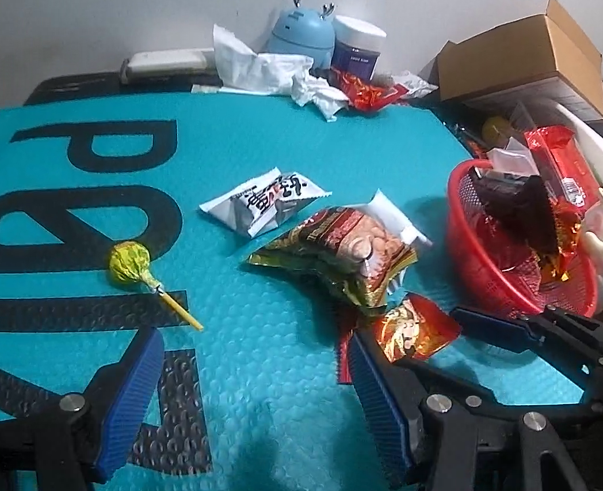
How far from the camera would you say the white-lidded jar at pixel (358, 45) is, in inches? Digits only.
16
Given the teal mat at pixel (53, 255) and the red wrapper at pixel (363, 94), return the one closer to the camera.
teal mat
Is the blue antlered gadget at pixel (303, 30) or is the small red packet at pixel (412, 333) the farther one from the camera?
blue antlered gadget
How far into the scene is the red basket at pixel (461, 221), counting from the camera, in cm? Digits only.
24
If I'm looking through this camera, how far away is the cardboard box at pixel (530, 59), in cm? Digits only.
35
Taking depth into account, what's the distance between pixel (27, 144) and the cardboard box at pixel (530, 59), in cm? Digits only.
59
